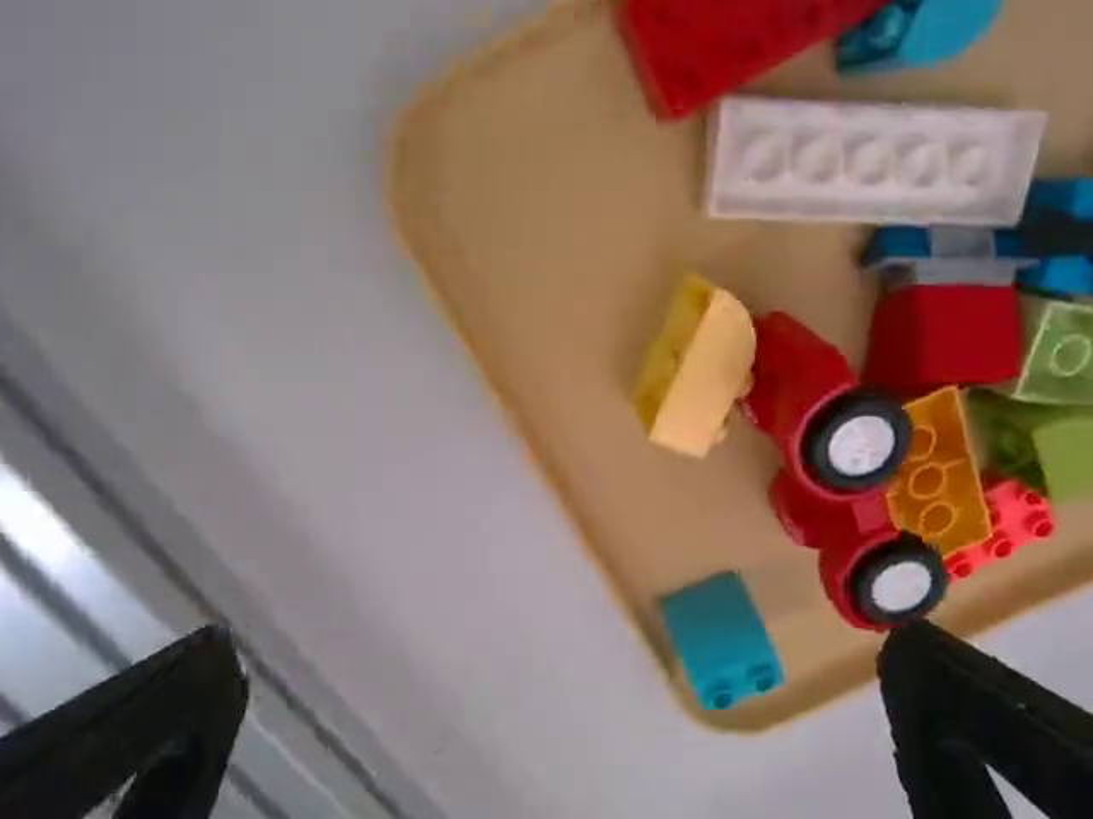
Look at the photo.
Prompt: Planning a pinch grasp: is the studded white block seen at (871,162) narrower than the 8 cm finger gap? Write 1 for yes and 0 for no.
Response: 1

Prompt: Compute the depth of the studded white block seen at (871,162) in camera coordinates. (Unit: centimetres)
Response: Roughly 19.8 cm.

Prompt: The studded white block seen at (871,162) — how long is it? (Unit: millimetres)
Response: Probably 101 mm.

